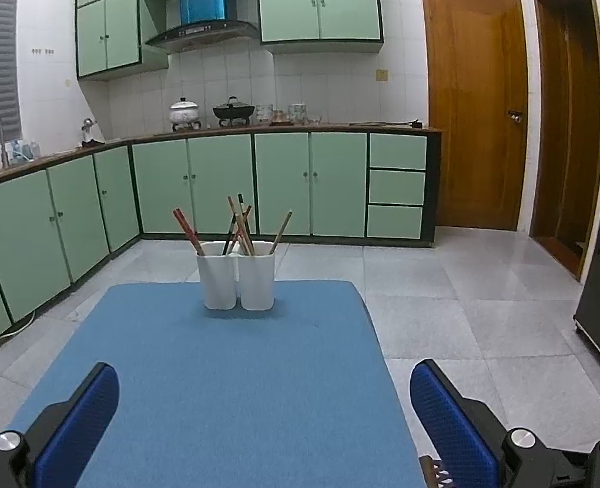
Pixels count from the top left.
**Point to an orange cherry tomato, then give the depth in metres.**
I can't find the orange cherry tomato in this picture.

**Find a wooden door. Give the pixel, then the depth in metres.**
(476, 107), 2.52 meters

